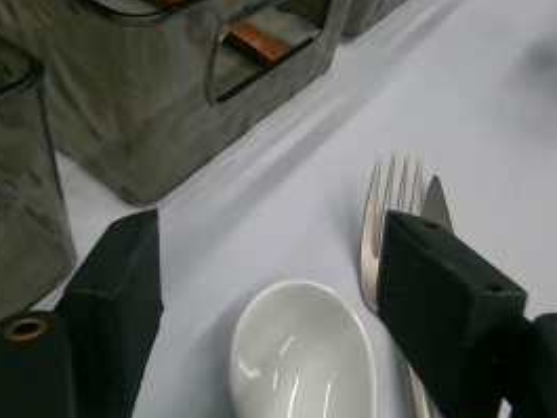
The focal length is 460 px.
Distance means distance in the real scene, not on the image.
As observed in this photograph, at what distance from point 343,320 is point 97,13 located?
0.109 meters

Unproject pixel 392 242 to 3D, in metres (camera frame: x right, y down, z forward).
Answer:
(0.023, 0.007, 0.095)

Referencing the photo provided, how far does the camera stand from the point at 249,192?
18.9 centimetres

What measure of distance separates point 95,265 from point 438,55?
0.907 feet

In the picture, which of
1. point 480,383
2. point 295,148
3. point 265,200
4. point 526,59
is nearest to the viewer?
point 480,383

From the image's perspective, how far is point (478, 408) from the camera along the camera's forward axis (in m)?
0.076

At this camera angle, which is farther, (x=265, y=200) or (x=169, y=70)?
(x=265, y=200)

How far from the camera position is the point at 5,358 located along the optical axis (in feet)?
0.181

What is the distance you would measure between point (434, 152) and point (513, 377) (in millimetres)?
171

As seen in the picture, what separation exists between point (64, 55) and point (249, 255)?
9.2cm

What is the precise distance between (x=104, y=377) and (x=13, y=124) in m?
0.060

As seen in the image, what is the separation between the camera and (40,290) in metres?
0.137

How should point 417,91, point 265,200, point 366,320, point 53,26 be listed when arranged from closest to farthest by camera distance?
point 53,26, point 366,320, point 265,200, point 417,91

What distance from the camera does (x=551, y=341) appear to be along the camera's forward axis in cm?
6.5

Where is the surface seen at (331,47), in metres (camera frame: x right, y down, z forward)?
(0.027, -0.084, 0.242)

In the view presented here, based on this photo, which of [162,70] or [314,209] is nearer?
[162,70]

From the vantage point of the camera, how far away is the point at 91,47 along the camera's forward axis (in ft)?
0.415

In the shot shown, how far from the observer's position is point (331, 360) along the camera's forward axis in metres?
0.132

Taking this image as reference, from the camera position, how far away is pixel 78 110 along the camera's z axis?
152mm

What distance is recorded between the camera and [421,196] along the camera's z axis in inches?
8.03

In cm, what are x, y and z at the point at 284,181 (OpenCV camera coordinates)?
(0.2, -1.2, 19.6)

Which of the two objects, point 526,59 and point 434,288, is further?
point 526,59

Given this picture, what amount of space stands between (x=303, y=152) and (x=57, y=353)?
0.543 feet
